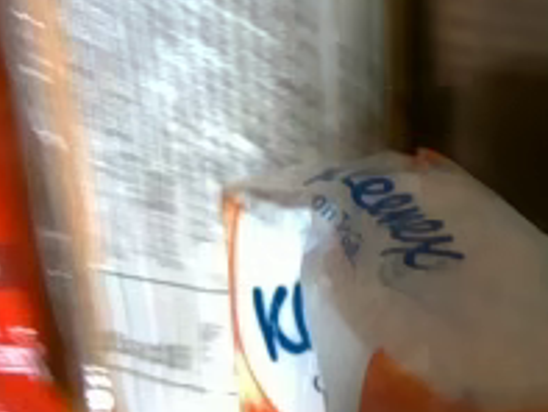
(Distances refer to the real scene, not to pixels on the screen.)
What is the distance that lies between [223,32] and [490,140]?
4.4cm

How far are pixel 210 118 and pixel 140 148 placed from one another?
0.037 feet

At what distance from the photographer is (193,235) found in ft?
0.42

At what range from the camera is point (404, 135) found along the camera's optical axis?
0.13 meters

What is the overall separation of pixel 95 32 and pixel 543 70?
61mm

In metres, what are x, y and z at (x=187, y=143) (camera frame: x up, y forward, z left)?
(0.008, 0.123, 0.011)

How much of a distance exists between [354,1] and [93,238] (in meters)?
0.05

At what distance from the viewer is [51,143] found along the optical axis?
134mm

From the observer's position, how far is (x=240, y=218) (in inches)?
4.76

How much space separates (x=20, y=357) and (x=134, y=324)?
0.02 m

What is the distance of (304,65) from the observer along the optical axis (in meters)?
0.12

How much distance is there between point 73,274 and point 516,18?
7.5 centimetres

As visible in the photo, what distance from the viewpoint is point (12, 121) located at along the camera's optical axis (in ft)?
0.45

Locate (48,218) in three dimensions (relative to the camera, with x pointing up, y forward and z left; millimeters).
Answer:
(-2, 140, 32)

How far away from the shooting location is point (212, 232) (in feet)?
0.42

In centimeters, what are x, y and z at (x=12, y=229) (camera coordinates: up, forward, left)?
(-0.3, 14.0, 3.6)

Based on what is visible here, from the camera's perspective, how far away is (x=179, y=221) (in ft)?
0.42

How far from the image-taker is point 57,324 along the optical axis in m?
0.15
